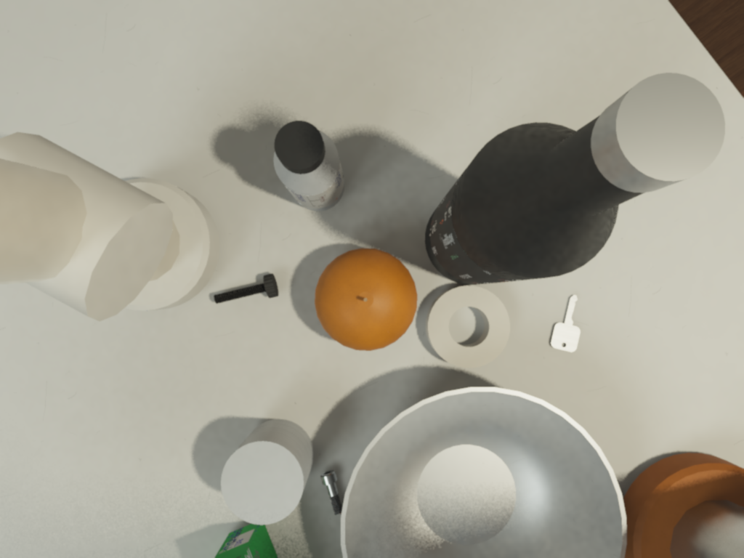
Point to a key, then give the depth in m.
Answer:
(566, 330), 0.445 m

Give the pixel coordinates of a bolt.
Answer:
(252, 290)

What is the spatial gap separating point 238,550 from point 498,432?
0.215 meters

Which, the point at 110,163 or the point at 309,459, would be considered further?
the point at 110,163

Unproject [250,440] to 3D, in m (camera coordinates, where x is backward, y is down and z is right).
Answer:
(-0.387, 0.115, -0.086)

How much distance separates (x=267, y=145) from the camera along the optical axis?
452mm

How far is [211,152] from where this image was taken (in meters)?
0.452

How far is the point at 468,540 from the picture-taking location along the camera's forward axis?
0.439 meters

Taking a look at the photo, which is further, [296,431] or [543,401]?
[296,431]

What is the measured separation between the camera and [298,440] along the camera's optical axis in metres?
0.413

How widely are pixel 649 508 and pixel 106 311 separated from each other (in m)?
0.405

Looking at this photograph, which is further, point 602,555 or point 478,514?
point 478,514

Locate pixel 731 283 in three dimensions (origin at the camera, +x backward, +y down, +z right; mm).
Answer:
(-449, 4, 296)

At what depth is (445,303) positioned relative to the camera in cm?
43.0

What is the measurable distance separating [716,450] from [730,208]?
19.9 centimetres

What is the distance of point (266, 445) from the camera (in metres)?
0.378

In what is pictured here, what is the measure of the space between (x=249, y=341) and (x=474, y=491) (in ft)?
0.721

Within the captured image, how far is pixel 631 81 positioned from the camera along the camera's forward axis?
0.454m

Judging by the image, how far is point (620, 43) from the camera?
1.492 ft
